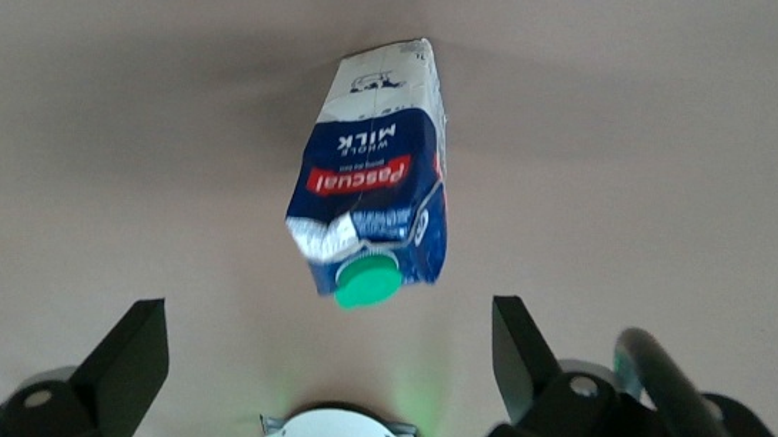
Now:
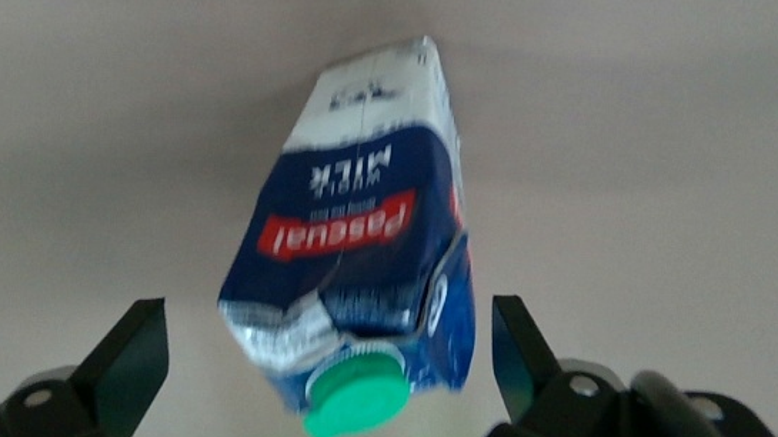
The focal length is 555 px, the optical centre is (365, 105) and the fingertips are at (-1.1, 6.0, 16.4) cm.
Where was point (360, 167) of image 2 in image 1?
[373, 137]
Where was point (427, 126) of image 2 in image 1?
[422, 108]
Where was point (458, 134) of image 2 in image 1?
[445, 113]
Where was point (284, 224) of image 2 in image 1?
[323, 173]
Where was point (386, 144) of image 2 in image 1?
[391, 123]
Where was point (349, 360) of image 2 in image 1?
[365, 257]
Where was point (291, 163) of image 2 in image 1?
[324, 130]
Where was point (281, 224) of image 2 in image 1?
[321, 173]
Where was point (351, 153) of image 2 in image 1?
[367, 126]
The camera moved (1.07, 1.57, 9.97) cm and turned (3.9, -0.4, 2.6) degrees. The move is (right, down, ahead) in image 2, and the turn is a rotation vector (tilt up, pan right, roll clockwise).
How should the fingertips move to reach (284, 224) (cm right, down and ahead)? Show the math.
In image 1: (323, 173)
Lens distortion: small
With the camera's turn undone = (323, 173) rotated by (-3.9, 0.4, -2.6) degrees = (330, 213)
Parallax in x = 330 - 284 = 46 px
Pixels from centre = 330 - 365 = -35 px
Depth = (focal length · move right - pixels from centre · move ahead) / parallax = (555 · 1.07 - (-35) · 9.97) / 46 = (593.85 - (-348.95)) / 46 = 942.8 / 46 = 20.5 cm
Right of the camera = (x - centre x) · depth / focal length = (284 - 365) · 20.5 / 555 = -3.0 cm
Down from the camera = (y - centre y) · depth / focal length = (224 - 105) · 20.5 / 555 = 4.4 cm
From the fingertips = (right, down, depth) - fingertips = (-3.0, 4.4, 20.5) - (-1.1, 6.0, 16.4) = (-1.9, -1.6, 4.1) cm
Is that point where the fingertips would close? no
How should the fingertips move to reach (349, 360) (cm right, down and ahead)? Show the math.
In image 1: (365, 257)
Lens distortion: small
With the camera's turn undone = (365, 257) rotated by (-3.9, 0.4, -2.6) degrees = (377, 298)
Parallax in y = 298 - 360 = -62 px
Pixels from centre = 298 - 105 = 193 px
Depth = (focal length · move down - pixels from centre · move ahead) / parallax = (555 · 1.57 - 193 · 9.97) / (-62) = (871.35 - 1924.21) / (-62) = -1052.86 / (-62) = 17.0 cm
Right of the camera = (x - centre x) · depth / focal length = (349 - 365) · 17.0 / 555 = -0.5 cm
Down from the camera = (y - centre y) · depth / focal length = (360 - 105) · 17.0 / 555 = 7.8 cm
From the fingertips = (right, down, depth) - fingertips = (-0.5, 7.8, 17.0) - (-1.1, 6.0, 16.4) = (0.6, 1.8, 0.6) cm
Is that point where the fingertips would close? no
